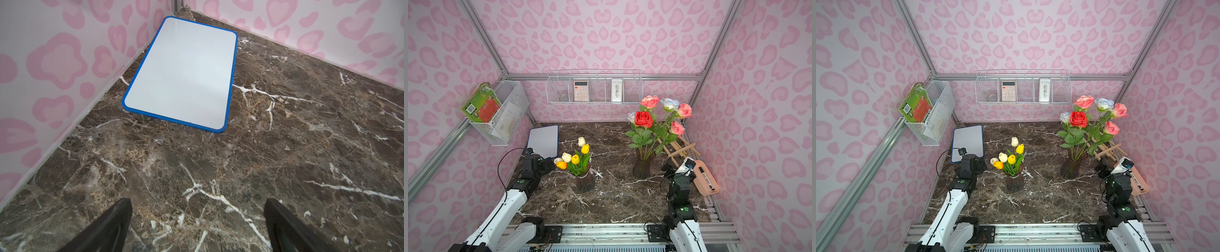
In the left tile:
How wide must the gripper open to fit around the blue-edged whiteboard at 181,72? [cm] 21.3 cm
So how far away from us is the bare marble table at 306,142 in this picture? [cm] 27.8 cm
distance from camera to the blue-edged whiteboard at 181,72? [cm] 32.2 cm
